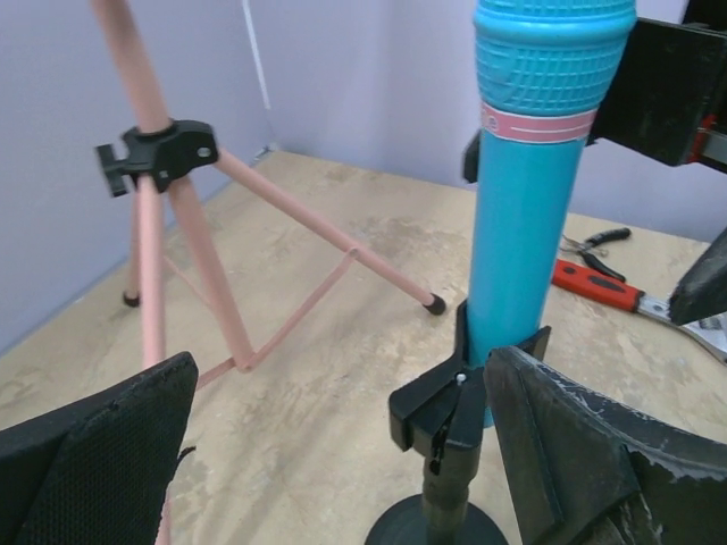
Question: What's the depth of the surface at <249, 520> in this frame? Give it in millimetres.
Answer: 380 millimeters

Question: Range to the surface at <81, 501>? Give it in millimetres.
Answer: 90 millimeters

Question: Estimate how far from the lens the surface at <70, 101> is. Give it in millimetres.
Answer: 569 millimeters

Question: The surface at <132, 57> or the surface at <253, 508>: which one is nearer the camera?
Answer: The surface at <132, 57>

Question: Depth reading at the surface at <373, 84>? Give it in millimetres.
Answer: 716 millimeters

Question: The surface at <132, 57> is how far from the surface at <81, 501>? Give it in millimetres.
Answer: 251 millimeters

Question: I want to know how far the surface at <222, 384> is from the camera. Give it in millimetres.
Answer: 483 millimeters

